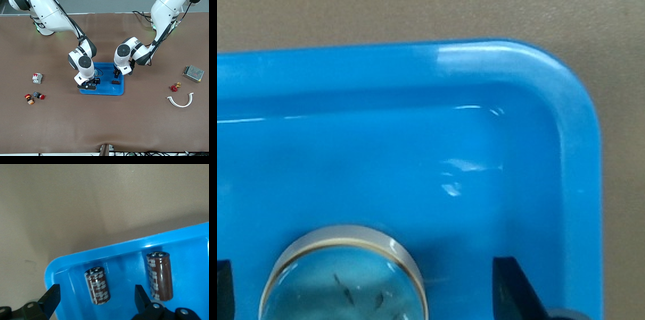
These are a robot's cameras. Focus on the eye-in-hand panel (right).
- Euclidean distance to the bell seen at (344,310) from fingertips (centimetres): 2
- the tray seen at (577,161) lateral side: right
